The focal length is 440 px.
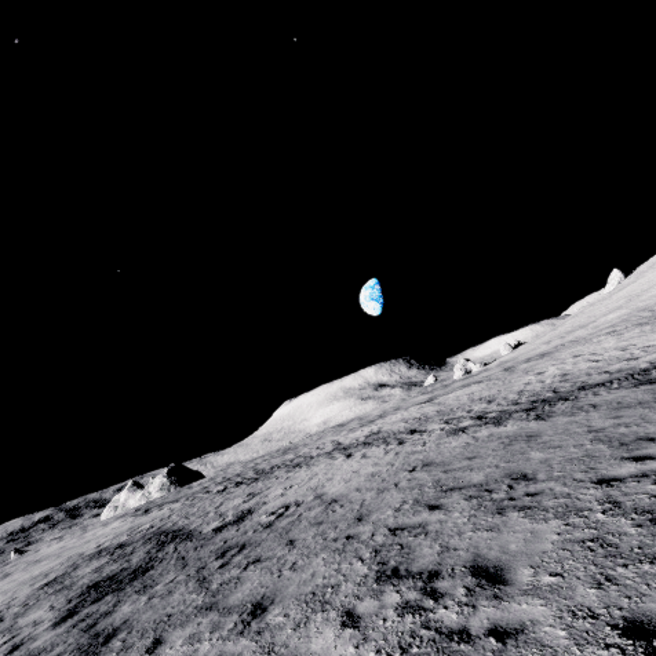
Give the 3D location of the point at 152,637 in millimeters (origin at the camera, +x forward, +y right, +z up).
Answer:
(8090, -3217, -5774)

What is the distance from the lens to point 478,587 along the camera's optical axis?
517 centimetres

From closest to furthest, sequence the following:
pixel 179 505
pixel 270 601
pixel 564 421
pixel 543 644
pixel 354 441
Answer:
pixel 543 644, pixel 270 601, pixel 564 421, pixel 354 441, pixel 179 505

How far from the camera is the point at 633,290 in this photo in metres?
56.6

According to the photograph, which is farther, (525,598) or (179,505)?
(179,505)

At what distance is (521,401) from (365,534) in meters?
15.2

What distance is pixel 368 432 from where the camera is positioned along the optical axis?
40905 mm

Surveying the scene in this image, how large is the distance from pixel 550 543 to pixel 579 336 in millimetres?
46304

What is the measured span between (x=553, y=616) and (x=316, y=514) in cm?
1008

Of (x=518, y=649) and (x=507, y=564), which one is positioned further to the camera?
(x=507, y=564)

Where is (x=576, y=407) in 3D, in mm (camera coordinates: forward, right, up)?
(14503, 8716, -2839)

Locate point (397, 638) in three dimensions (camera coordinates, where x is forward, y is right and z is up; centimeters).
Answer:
(478, 81, -360)

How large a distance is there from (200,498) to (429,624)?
38.5m

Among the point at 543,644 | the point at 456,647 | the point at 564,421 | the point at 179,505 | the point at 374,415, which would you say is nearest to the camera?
the point at 543,644

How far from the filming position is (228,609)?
26.1 ft

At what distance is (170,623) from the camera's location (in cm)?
847

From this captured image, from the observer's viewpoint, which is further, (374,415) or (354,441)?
(374,415)

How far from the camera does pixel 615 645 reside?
3347mm

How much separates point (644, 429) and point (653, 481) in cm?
343

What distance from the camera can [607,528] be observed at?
5.35 metres

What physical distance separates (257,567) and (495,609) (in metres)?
6.96

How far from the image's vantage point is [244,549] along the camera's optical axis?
12408 millimetres

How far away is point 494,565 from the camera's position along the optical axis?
5581 mm
